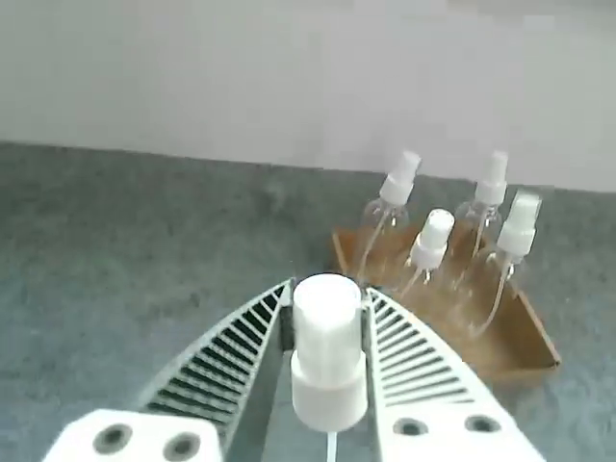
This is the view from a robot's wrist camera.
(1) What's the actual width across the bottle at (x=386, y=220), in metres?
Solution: Somewhere near 0.040 metres.
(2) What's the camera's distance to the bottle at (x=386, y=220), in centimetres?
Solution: Approximately 35.7 centimetres.
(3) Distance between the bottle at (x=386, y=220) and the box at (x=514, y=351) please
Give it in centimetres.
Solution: I'd say 16.4 centimetres.
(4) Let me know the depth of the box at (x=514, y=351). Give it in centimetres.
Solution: Approximately 38.0 centimetres.
